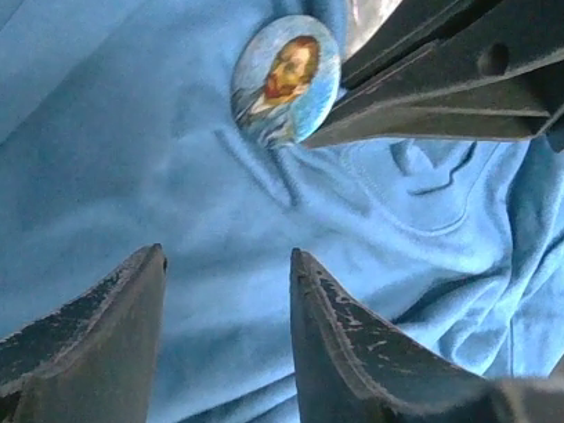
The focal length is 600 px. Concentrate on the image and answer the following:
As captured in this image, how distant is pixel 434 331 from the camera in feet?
0.971

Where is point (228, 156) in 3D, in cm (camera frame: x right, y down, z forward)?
(-1.9, -1.9, 20.8)

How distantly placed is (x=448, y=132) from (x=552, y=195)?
170 mm

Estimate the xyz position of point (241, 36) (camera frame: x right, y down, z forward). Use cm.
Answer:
(-1.4, -5.9, 20.0)

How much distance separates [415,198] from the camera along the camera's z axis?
0.960ft

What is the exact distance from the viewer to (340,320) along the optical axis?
9.7 centimetres

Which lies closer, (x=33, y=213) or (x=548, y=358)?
(x=33, y=213)

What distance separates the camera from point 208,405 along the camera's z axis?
0.665 ft

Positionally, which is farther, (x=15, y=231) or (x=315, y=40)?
(x=315, y=40)

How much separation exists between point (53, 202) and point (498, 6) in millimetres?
128

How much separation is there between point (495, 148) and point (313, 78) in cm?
18.6

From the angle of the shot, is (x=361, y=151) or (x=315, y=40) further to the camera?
(x=361, y=151)

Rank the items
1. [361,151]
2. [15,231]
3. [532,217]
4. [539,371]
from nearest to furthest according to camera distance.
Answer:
[15,231], [361,151], [532,217], [539,371]

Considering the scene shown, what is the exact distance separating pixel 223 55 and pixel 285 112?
0.029m

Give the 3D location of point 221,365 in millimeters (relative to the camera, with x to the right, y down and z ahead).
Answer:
(-21, 54, 212)

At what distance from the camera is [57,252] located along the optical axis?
169 mm

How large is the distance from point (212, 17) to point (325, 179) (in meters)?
0.086

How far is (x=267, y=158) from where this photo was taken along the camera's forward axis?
221 mm

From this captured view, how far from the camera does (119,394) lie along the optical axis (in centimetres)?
9.7

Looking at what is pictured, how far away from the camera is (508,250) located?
1.146ft

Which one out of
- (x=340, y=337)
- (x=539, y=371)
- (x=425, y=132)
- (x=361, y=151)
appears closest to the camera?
(x=340, y=337)

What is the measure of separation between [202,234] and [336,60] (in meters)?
0.074

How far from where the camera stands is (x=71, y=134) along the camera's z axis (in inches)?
6.52
